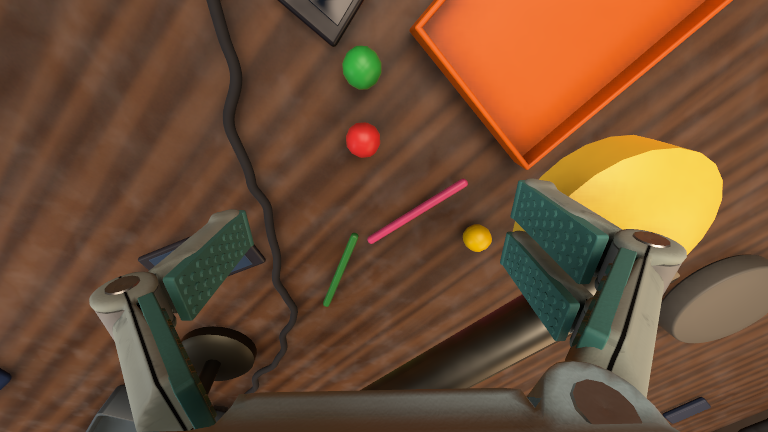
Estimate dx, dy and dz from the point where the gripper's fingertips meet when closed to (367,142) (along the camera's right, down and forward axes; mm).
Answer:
(-14, -73, 129)

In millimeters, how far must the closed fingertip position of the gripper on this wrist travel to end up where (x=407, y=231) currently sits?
227

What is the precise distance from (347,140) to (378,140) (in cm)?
3.0

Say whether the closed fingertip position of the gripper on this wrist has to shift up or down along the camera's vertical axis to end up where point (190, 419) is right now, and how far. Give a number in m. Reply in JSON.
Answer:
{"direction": "down", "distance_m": 0.038}

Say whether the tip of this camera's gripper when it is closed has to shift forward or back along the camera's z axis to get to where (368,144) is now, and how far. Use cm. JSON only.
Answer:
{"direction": "forward", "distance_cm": 13.0}

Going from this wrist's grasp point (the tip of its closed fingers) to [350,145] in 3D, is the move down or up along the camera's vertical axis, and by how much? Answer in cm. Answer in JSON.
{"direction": "up", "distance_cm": 7.2}

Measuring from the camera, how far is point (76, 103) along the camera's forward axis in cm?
25.0

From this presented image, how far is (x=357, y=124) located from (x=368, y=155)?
0.030 m

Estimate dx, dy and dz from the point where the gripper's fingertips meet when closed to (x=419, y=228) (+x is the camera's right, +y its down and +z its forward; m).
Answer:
(0.047, 0.012, 0.223)

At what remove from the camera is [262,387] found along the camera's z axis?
492 millimetres

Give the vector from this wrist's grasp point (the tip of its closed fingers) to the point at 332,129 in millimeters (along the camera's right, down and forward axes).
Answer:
(-51, -92, 152)

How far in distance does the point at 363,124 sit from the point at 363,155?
29 millimetres

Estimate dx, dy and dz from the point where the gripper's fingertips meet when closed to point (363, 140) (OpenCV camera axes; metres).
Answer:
(-0.017, -0.075, 0.128)

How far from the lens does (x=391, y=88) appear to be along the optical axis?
0.882ft

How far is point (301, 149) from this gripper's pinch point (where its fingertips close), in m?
0.195

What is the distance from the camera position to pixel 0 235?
1.000 feet

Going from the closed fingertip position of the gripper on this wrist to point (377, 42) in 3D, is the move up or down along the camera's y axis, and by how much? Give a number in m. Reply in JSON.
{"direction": "up", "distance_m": 0.160}

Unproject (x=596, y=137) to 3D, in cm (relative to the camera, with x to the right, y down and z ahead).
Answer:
(24.1, -8.9, 31.5)

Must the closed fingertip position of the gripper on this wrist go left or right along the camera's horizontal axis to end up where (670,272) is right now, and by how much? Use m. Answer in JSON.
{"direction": "right", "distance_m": 0.075}

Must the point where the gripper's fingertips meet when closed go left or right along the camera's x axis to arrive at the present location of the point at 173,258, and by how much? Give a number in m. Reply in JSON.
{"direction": "left", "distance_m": 0.067}
